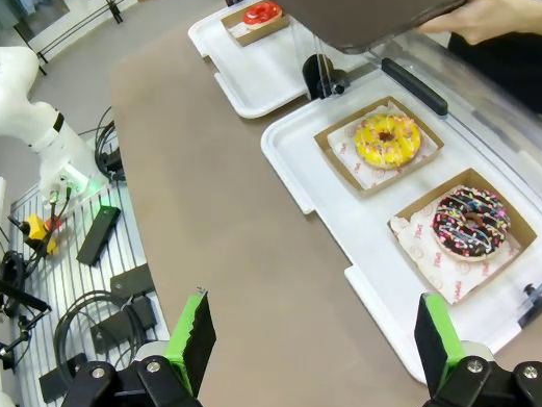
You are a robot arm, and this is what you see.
Given the surface at (71, 209) and the surface at (217, 130), the farther one from the lens is the surface at (71, 209).
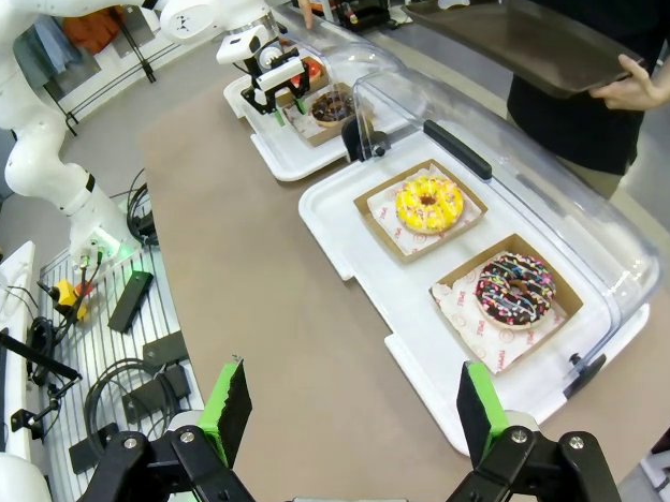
Given the surface at (659, 130) and the surface at (107, 260), the farther one from the lens is the surface at (659, 130).
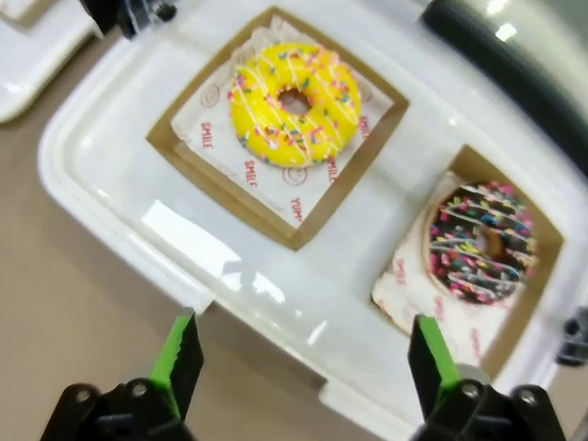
Given the surface at (504, 344) and the surface at (473, 26), the farther one from the lens is the surface at (504, 344).
